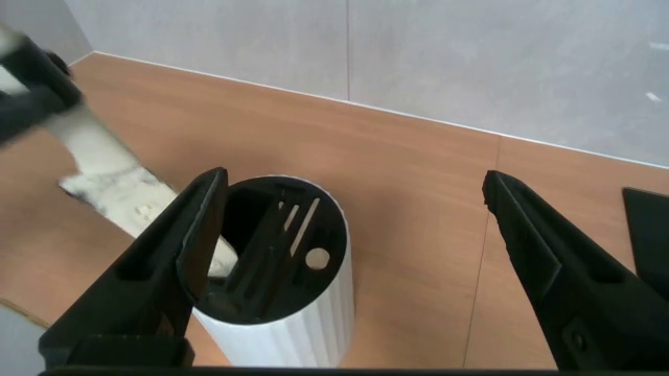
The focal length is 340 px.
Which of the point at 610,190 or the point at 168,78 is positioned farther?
the point at 168,78

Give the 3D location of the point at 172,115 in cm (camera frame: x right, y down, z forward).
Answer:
(-37.0, -16.2, 78.6)

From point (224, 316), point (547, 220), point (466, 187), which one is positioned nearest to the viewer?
point (547, 220)

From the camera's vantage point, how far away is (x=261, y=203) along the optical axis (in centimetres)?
31.4

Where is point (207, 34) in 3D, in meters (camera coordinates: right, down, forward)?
(-0.280, -0.337, 0.759)

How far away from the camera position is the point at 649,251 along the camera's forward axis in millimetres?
481

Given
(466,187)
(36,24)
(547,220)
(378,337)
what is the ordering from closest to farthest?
(547,220), (378,337), (466,187), (36,24)

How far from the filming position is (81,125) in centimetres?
17.6

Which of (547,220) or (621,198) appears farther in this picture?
(621,198)

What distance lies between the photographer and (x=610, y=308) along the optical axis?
0.073m

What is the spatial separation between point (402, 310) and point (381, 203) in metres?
0.184

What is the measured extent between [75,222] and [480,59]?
2.404ft

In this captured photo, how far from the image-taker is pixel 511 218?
0.109 metres

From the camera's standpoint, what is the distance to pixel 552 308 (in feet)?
0.294

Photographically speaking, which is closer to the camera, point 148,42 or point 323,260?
point 323,260

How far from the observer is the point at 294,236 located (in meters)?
0.287

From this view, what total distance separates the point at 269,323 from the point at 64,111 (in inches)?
7.03

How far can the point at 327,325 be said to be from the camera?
0.957 ft

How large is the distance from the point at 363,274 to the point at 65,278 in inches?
17.54

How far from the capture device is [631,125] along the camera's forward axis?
1.719ft

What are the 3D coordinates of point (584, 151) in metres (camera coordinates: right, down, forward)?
(0.437, -0.058, 0.586)

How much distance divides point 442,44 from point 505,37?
0.093 meters

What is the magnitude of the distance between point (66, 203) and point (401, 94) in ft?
2.144
